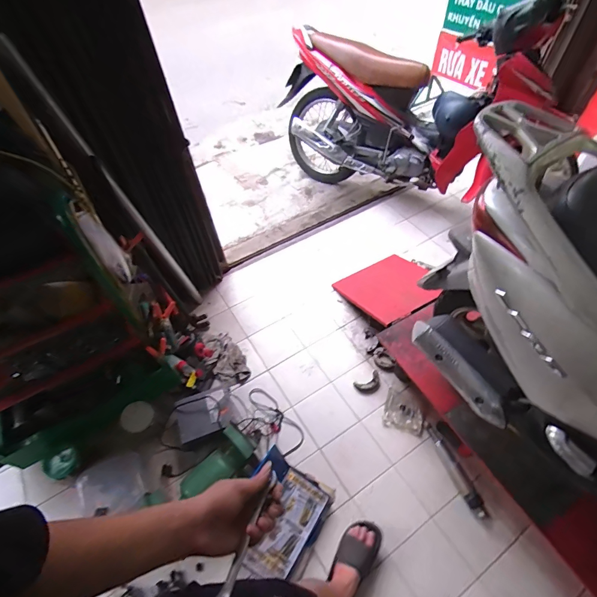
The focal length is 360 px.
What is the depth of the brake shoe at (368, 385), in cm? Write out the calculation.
Edges: (355, 389), (379, 374)
Actual span across the view ≈ 12.2 cm
Span in the image = √((379 - 355)² + (389 - 374)²) = 28 px
Depth = focal length × actual span / span in the image = 360 × 12.2 / 28 = 156.9 cm
